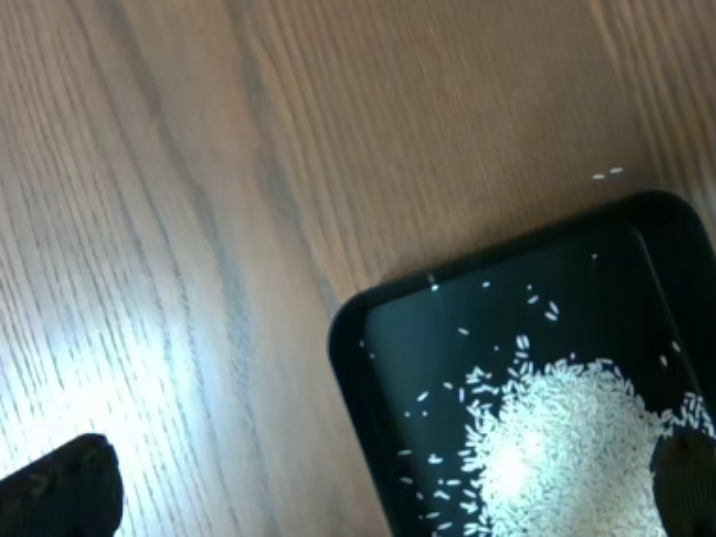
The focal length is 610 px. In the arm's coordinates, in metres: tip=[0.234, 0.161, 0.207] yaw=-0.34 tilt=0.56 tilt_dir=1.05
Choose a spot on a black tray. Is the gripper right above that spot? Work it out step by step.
Black tray: at (624, 266)
Where the gripper would land: (334, 354)
Error right in the picture ≈ 0.152 m
Error up in the picture ≈ 0.046 m
Picture right, in the arm's axes = (cos(yaw), sin(yaw)) = (cos(-0.34), sin(-0.34)) = (0.943, -0.333)
Picture up, in the arm's axes = (-sin(yaw), cos(yaw)) = (0.333, 0.943)
Move = error right × picture right + error up × picture up = 0.152 × (0.943, -0.333) + 0.046 × (0.333, 0.943) = (0.159, -0.007) m
Target = tip + move = (0.234, 0.161) + (0.159, -0.007) = (0.393, 0.154) m
Length of the move = √(0.159² + (-0.007)²) = 0.159 m
Lined up (within 0.02 m)? 0.159 ≥ 0.02, so no
